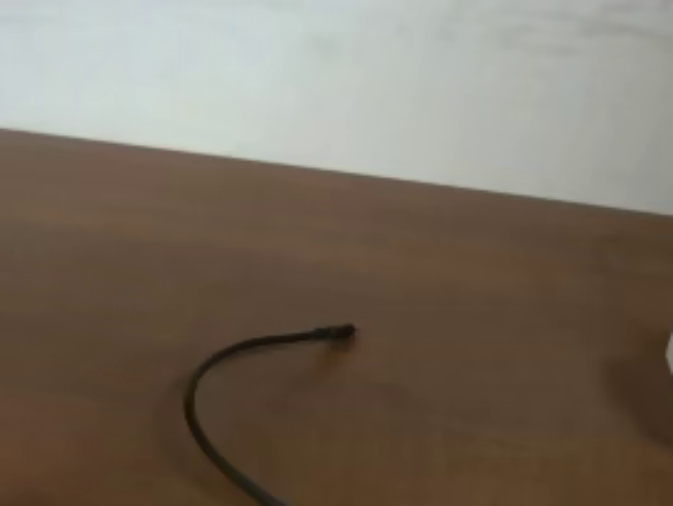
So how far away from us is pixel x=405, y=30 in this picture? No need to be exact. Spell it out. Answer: Fifty-eight centimetres
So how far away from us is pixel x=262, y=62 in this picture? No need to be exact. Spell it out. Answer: Sixty centimetres
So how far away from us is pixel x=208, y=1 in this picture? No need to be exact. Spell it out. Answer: Fifty-eight centimetres
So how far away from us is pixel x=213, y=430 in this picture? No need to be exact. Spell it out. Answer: Thirty-six centimetres
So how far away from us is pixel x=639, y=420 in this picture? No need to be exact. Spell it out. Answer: Forty centimetres
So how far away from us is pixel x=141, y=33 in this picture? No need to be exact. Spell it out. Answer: Sixty centimetres
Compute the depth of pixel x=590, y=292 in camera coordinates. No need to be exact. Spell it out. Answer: Fifty centimetres
